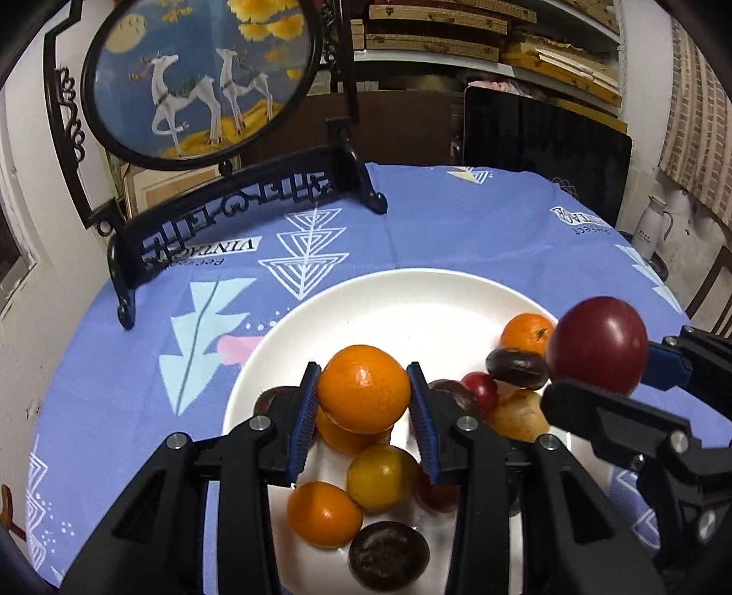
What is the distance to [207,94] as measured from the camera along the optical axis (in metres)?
0.224

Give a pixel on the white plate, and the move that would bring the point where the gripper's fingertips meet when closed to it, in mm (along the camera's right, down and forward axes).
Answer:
(412, 298), offset (42, -37, 100)

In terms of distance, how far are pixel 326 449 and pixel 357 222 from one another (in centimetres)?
29.2

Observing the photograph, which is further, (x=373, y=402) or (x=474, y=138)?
(x=474, y=138)

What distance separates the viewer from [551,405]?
0.068 metres

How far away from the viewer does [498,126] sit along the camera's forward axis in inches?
32.32

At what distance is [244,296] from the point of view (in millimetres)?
272

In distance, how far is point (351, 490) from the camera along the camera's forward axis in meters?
0.116

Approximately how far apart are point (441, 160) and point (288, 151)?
60.4 centimetres

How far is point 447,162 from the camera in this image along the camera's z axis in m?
0.992

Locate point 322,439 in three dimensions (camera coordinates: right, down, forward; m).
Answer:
(-0.025, 0.088, 0.163)

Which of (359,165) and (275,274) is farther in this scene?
(359,165)

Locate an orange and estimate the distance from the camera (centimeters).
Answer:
[364, 389], 9.8 centimeters

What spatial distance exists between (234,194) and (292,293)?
0.566ft

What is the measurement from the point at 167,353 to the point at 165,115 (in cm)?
26.7

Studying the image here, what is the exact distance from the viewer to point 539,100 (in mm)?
826

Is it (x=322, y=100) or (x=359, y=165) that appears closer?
(x=359, y=165)

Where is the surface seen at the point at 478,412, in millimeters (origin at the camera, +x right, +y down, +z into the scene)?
(65, 62, 138)

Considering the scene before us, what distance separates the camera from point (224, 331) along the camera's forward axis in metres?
0.239
